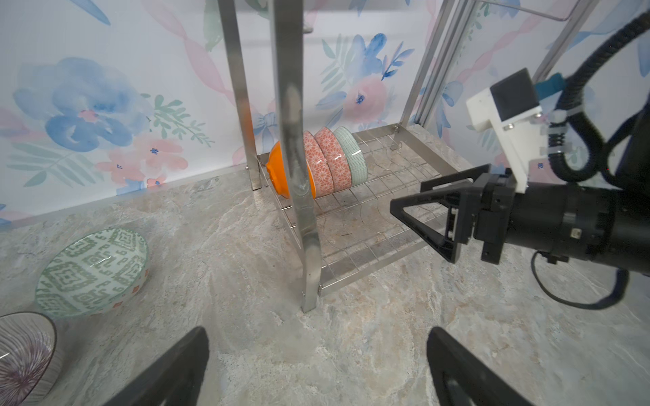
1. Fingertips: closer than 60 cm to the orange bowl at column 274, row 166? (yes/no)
yes
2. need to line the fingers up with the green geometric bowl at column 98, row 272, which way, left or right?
left
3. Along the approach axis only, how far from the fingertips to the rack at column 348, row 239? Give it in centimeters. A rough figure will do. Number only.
30
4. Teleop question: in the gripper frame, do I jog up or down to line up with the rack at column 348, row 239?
down
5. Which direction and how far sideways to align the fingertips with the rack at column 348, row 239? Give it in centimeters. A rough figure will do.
right: 6
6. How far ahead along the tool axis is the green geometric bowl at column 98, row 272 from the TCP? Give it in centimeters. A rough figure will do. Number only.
20
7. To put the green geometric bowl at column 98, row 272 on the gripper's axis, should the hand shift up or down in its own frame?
down
